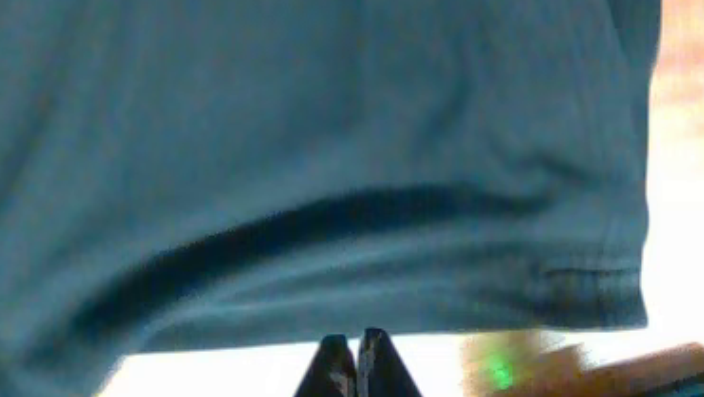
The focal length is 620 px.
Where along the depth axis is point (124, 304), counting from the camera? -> 299 millimetres
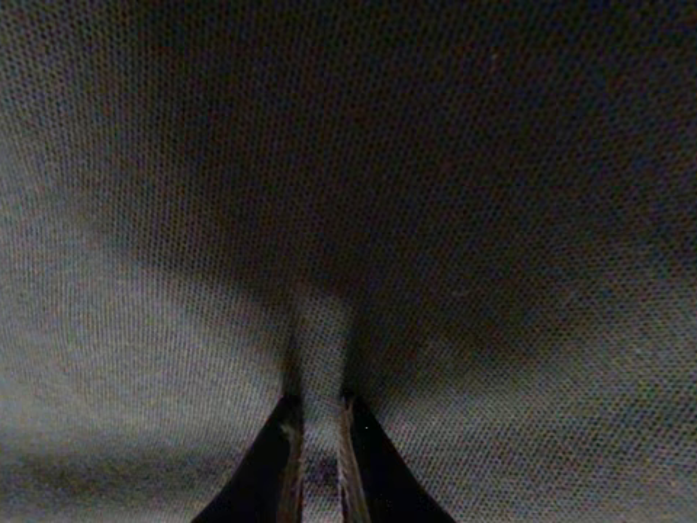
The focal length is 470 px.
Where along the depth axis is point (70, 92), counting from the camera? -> 65 millimetres
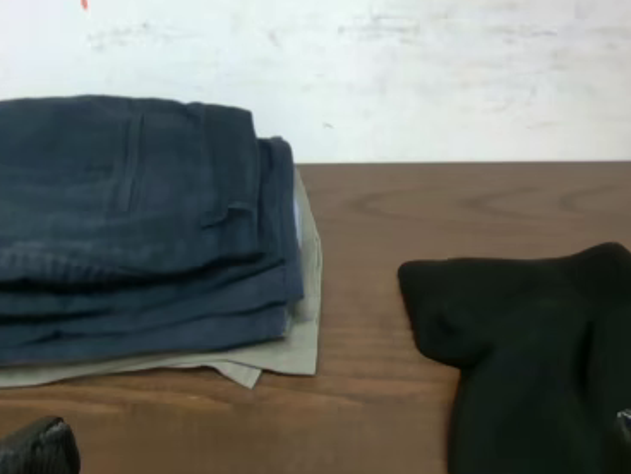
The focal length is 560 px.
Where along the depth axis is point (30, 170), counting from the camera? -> 410 millimetres
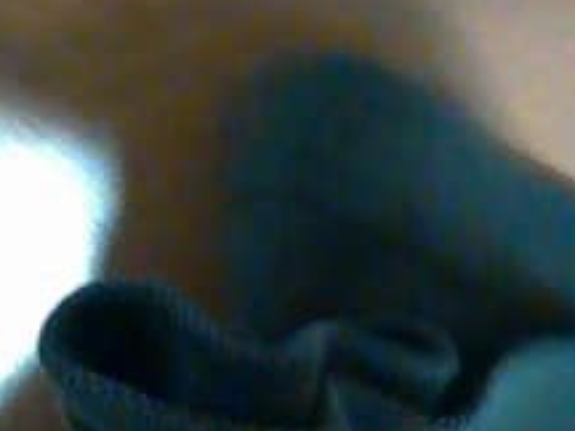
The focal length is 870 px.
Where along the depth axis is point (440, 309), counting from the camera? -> 141 millimetres
